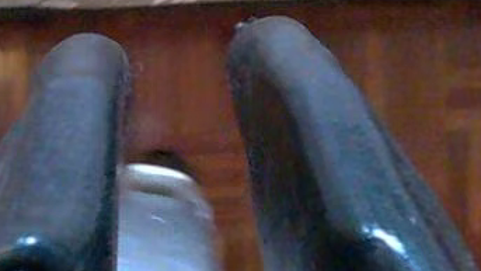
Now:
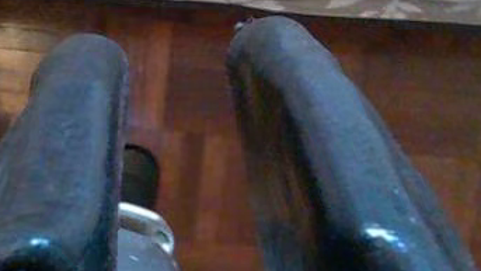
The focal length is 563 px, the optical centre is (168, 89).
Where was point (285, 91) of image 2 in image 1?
on the gripper
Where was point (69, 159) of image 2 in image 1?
on the gripper
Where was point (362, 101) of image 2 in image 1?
on the gripper
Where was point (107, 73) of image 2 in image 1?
on the gripper
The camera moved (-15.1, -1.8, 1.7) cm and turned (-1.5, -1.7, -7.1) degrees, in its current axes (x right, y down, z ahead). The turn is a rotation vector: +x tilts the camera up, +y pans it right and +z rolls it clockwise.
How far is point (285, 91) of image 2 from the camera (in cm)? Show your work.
Same point in image 1: it moves with the camera, so can't triangulate
Estimated depth ~ 7.4 cm
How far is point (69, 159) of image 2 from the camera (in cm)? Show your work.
Same point in image 1: it moves with the camera, so can't triangulate
Estimated depth ~ 6.2 cm
